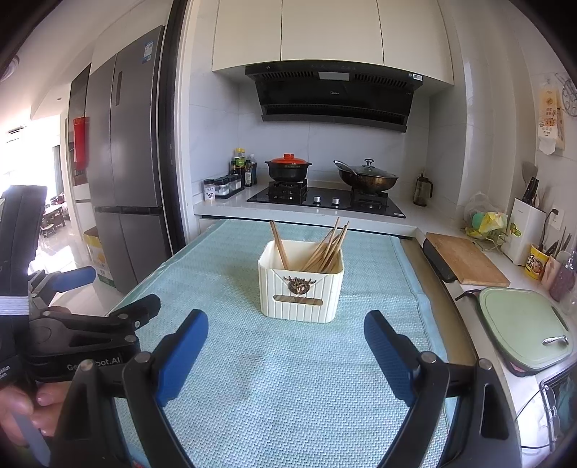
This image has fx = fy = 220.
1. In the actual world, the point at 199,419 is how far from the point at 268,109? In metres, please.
Best guess: 1.446 m.
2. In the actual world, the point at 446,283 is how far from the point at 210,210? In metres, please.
Best guess: 1.009 m.
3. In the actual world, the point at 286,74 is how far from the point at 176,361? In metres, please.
Best guess: 1.257 m.
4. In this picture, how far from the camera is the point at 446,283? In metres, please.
The camera is 0.515 m from the point at 446,283.
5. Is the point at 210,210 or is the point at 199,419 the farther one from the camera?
It's the point at 210,210.
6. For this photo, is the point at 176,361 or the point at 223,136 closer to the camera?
Going with the point at 176,361.
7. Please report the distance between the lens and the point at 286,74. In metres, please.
It's 0.888 m away.
